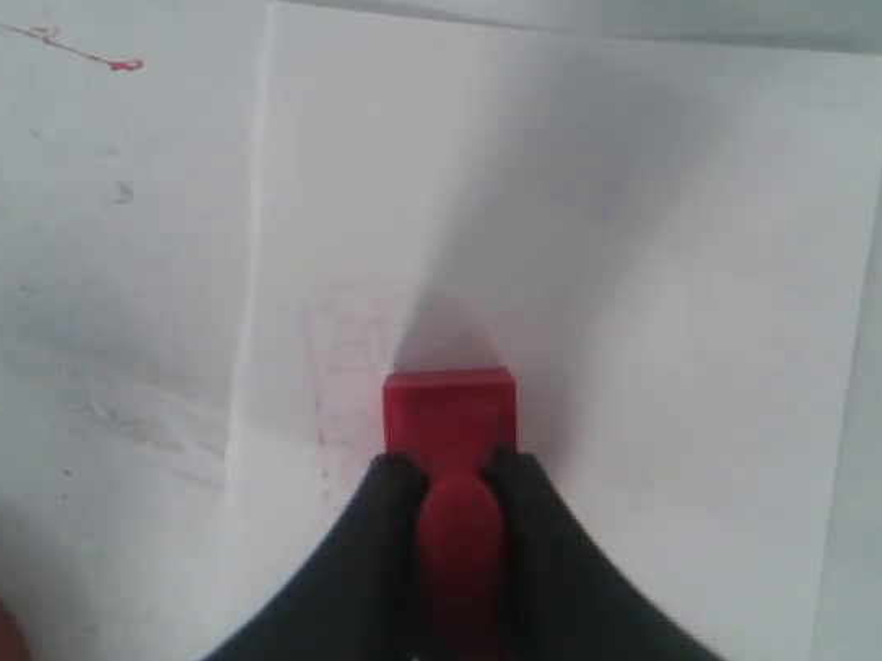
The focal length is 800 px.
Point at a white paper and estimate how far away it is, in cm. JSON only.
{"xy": [628, 222], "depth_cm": 13.3}
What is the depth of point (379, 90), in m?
0.130
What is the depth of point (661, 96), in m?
0.132
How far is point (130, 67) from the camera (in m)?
0.129
